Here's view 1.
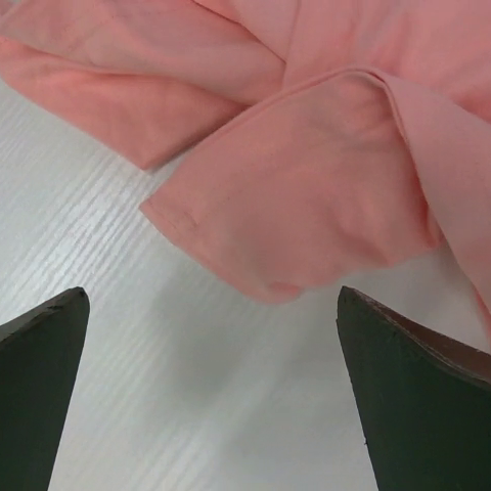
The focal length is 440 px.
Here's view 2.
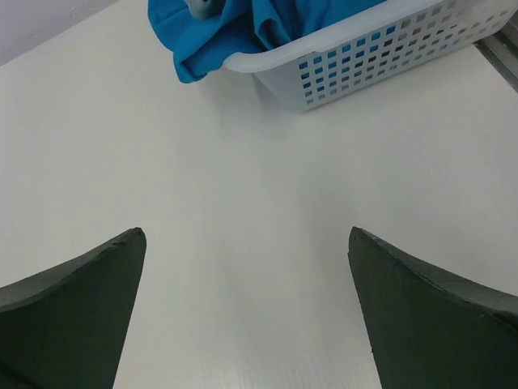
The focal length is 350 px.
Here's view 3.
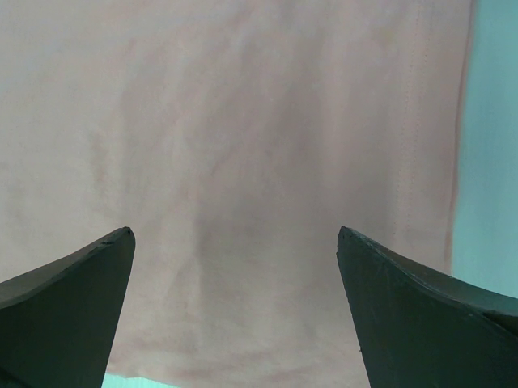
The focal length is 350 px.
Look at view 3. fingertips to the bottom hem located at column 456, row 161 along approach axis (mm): 44
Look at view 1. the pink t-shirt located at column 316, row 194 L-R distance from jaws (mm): 48 to the right
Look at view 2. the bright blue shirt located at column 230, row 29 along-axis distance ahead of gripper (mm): 140
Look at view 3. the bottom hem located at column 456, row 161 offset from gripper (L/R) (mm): 112 to the right
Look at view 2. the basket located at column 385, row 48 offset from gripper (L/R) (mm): 101 to the right
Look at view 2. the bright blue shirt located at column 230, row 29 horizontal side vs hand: left
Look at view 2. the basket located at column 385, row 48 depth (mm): 254
